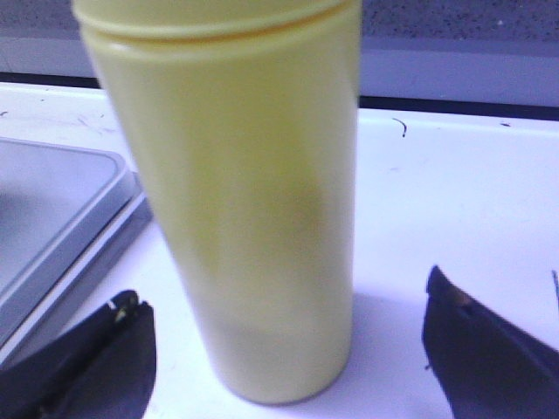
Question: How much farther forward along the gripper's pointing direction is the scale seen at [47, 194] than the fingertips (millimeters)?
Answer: Around 119 mm to go.

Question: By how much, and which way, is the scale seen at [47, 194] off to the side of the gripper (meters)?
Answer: 0.126 m left, roughly.

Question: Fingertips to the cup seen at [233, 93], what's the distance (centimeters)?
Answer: About 6.3 cm from the cup seen at [233, 93].

